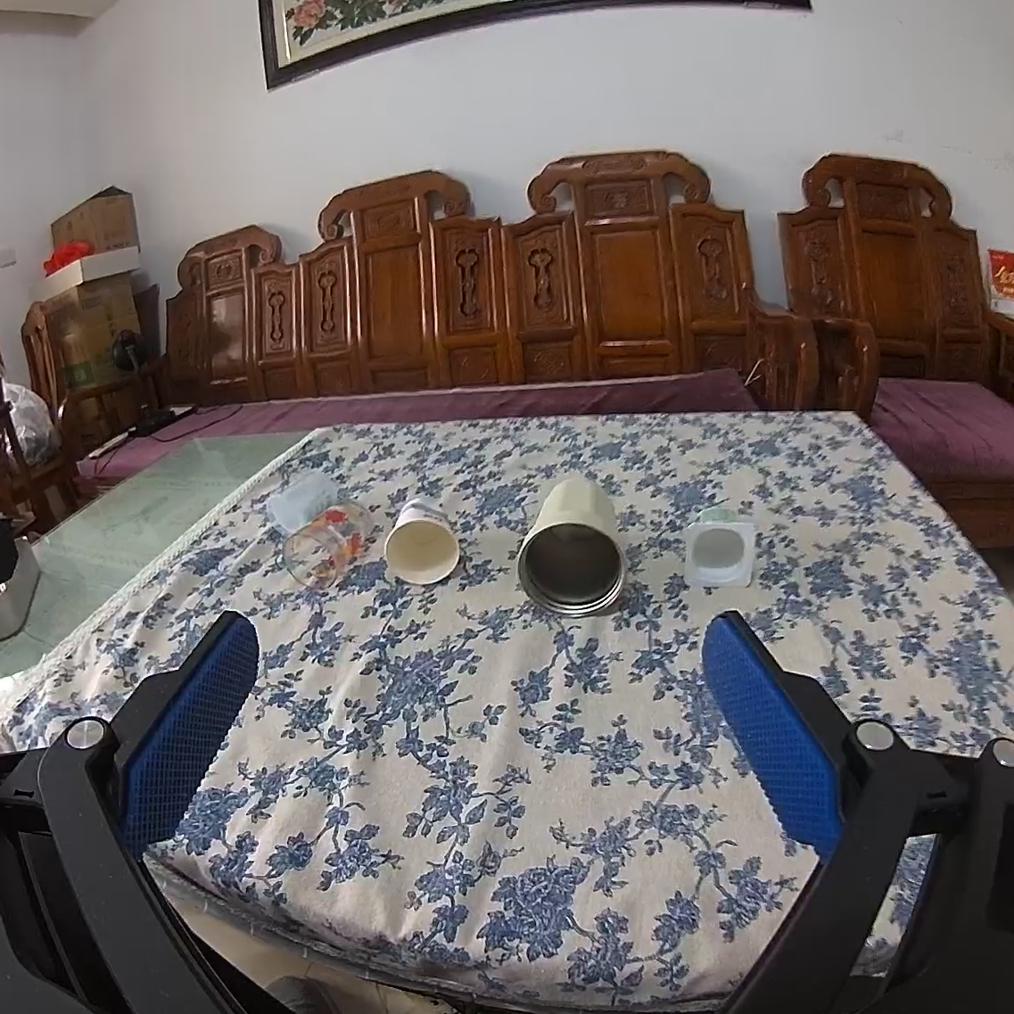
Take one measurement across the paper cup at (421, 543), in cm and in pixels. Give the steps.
Actual size ≈ 7.0 cm
Edge pixels: (393, 529), (456, 561)
Size in pixels = √((456 − 393)² + (561 − 529)²) = 71 px
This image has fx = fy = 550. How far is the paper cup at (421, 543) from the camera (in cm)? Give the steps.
Distance = focal length × actual size ÷ size in pixels = 550 × 7.0 ÷ 71 = 54.2 cm
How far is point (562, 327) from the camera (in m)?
1.512
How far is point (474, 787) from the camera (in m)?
0.313
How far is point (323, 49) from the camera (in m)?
1.413
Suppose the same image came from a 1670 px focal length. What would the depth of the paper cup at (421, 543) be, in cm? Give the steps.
Distance = focal length × actual size ÷ size in pixels = 1670 × 7.0 ÷ 71 = 164.6 cm
